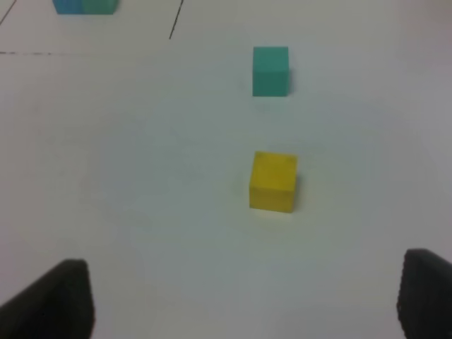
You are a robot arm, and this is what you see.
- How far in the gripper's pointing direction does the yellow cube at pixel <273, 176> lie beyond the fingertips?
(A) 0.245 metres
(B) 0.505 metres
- A
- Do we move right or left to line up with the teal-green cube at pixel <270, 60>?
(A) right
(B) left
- A
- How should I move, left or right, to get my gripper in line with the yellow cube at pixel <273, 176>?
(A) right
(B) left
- A
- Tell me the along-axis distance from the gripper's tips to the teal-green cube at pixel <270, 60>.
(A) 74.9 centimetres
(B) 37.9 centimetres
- B
